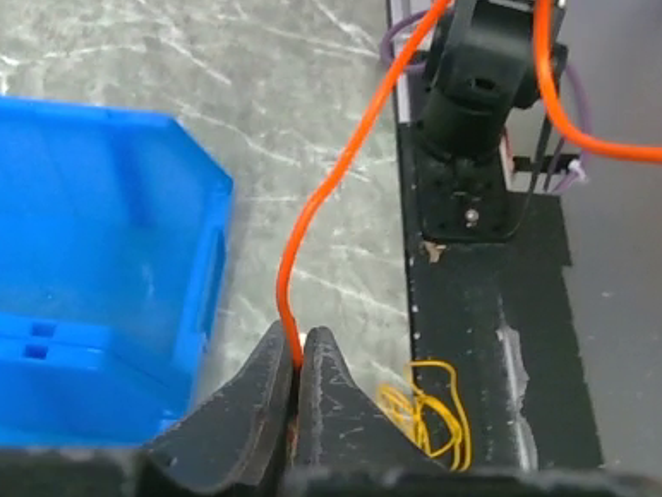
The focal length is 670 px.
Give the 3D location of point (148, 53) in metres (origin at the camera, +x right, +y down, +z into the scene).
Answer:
(-0.157, -0.167, 0.579)

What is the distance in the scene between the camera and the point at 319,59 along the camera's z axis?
23.43 inches

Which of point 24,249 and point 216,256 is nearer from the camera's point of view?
point 216,256

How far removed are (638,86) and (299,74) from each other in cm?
31.0

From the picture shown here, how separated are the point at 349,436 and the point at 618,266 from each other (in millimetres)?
467

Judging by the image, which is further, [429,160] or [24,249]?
[429,160]

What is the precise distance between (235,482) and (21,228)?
1.500ft

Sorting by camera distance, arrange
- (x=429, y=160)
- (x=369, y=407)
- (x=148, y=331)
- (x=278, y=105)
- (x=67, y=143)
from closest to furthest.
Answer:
(x=369, y=407) < (x=67, y=143) < (x=148, y=331) < (x=429, y=160) < (x=278, y=105)

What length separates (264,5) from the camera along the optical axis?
2.059ft

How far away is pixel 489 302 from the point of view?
0.474 m

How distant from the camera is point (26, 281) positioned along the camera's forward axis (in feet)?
1.473

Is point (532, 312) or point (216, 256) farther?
point (532, 312)

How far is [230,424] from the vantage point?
90 mm

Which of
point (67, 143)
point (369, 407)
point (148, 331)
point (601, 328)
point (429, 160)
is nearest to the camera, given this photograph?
point (369, 407)

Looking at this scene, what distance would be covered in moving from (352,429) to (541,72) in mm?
366

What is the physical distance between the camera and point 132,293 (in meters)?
0.452

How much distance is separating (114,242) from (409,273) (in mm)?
210

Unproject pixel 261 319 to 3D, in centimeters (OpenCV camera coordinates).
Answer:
(-4.7, 4.8, 45.3)

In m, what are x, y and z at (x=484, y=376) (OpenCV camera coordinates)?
(0.102, 0.085, 0.444)

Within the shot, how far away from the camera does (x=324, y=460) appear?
7.7 centimetres

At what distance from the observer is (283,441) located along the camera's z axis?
0.280ft

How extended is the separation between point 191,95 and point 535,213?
0.294 meters

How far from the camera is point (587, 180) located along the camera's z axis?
0.544m
